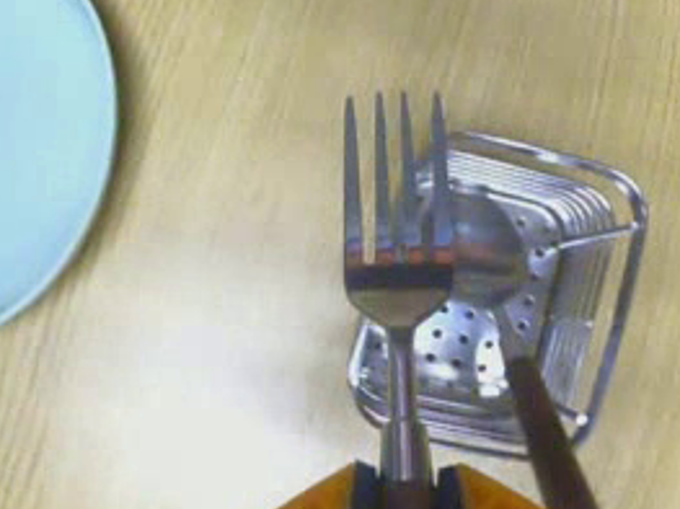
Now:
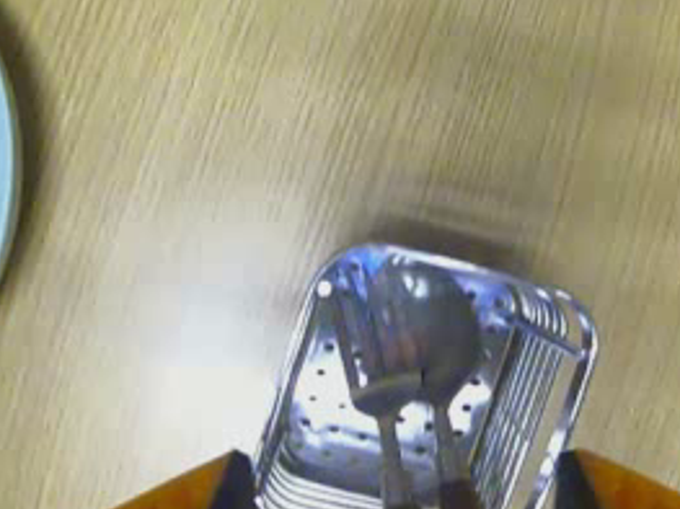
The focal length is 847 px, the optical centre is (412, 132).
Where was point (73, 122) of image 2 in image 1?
[160, 85]
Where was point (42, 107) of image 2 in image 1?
[136, 69]
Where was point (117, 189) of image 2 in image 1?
[200, 143]
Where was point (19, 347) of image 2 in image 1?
[107, 289]
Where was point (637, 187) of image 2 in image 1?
[654, 133]
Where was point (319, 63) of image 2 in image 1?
[378, 32]
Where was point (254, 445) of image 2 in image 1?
[327, 371]
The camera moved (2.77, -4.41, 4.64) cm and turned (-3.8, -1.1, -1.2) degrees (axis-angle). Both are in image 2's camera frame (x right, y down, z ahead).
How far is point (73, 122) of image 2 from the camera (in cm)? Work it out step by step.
Same point in image 1: (160, 85)
Lens distortion: too large to triangulate
Depth ≈ 30.4 cm
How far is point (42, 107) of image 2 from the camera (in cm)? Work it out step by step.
Same point in image 1: (136, 69)
Lens distortion: too large to triangulate
Depth ≈ 30.4 cm
